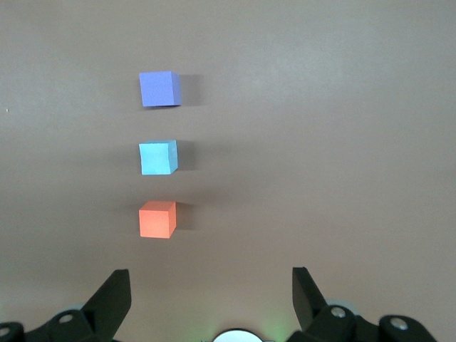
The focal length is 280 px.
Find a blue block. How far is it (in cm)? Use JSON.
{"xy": [157, 157], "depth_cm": 52.5}
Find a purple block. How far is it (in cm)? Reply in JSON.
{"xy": [159, 87], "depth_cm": 49.7}
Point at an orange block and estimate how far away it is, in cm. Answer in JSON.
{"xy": [157, 218], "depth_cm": 56.3}
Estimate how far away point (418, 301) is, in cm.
63.3
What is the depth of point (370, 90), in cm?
52.8
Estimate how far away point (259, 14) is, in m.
0.508
